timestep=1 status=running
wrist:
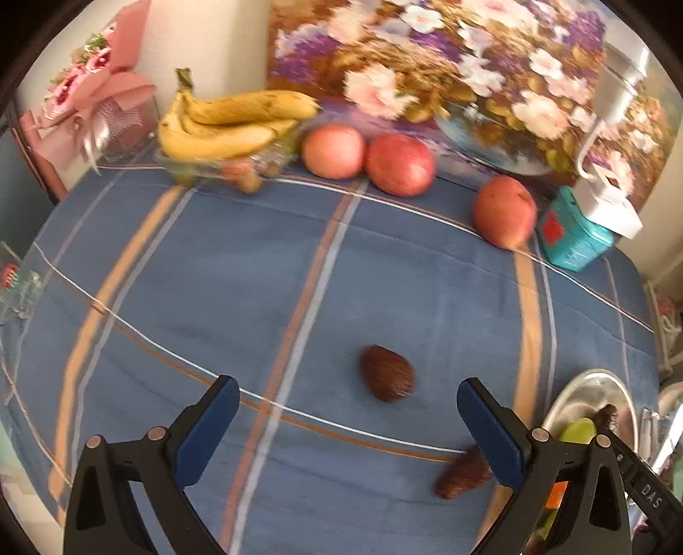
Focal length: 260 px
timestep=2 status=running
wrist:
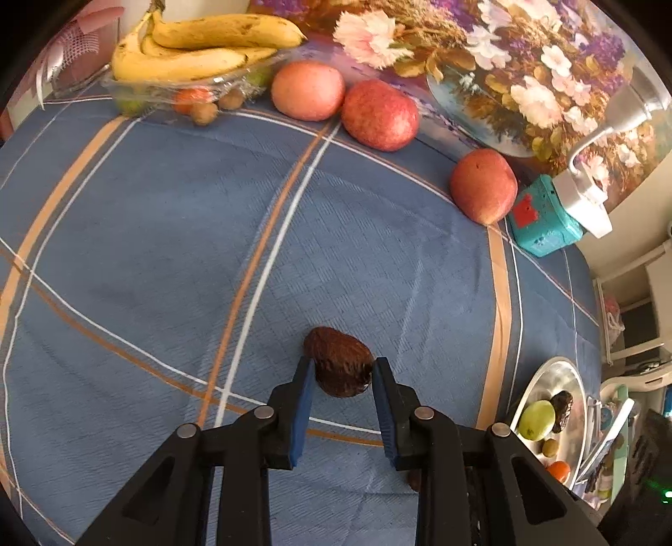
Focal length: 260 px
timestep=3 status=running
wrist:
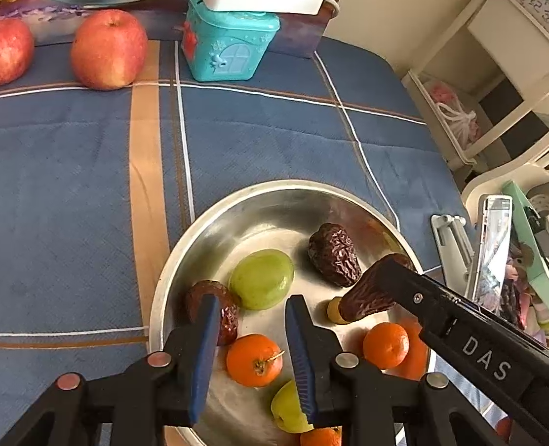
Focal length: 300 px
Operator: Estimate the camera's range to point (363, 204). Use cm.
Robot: 25.1
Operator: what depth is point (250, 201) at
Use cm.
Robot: 21.1
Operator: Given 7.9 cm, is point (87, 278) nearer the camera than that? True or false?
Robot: False
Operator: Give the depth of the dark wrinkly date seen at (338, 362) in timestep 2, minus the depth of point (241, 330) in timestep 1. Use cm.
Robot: -7.7
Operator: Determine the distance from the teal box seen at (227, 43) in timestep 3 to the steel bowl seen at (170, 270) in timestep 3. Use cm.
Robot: 20.6
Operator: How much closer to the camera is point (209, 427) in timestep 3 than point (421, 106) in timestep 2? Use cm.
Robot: 7.1
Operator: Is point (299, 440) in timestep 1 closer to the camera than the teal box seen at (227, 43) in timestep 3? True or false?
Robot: True
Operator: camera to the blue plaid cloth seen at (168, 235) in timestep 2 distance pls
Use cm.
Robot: 13.9
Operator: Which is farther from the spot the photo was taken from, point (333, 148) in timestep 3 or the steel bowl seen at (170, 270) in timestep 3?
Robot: point (333, 148) in timestep 3
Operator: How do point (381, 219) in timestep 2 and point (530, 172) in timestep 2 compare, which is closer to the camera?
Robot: point (381, 219) in timestep 2
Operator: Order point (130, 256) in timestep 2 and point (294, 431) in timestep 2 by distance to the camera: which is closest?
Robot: point (294, 431) in timestep 2
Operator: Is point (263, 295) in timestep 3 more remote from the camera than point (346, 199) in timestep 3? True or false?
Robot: False
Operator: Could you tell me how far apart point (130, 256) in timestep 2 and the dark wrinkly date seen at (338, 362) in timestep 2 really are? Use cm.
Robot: 14.8
